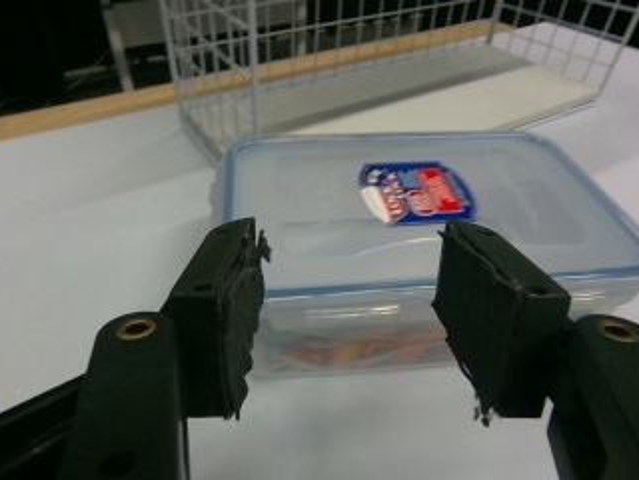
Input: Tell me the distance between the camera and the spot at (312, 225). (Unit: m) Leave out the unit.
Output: 0.194
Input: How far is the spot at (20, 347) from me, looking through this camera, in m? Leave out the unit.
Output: 0.222
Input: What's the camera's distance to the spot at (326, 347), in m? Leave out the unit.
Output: 0.194
